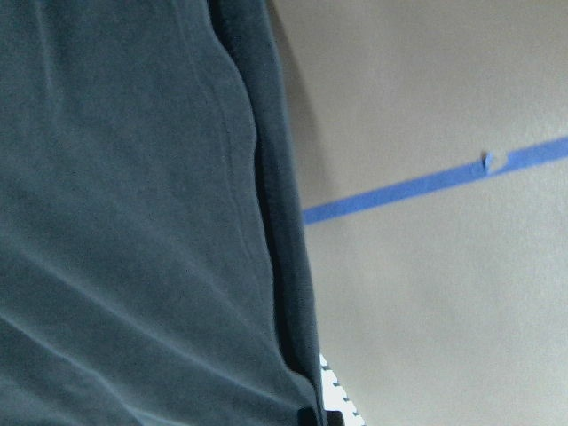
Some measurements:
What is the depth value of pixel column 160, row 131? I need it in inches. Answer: 7.7 inches
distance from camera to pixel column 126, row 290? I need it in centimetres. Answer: 22.1 centimetres
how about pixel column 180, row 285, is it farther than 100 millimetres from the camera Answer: Yes
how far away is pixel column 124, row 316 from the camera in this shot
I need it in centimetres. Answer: 22.6 centimetres
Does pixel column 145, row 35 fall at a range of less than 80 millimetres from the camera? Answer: No
